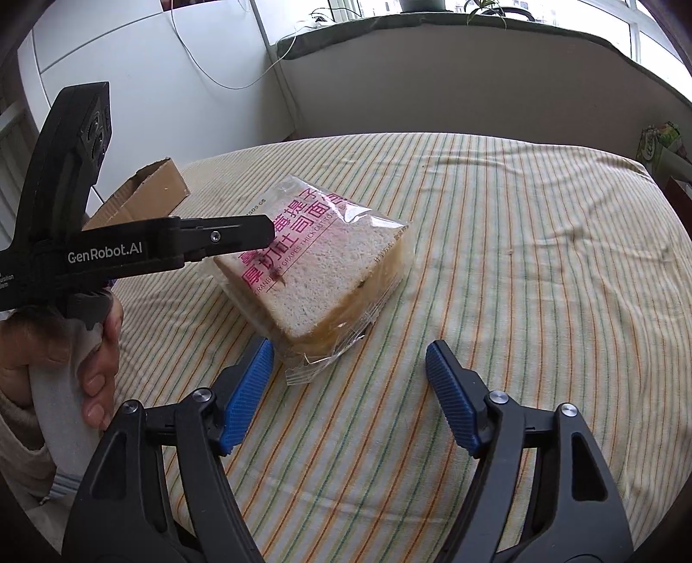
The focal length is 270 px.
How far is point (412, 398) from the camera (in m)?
0.107
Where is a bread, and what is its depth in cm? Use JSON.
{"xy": [315, 288], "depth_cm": 12.0}
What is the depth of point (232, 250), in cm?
12.4
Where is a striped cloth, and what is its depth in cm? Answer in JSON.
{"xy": [551, 272], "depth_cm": 12.8}
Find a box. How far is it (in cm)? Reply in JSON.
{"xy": [157, 188], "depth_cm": 27.2}
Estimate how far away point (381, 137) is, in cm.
28.6
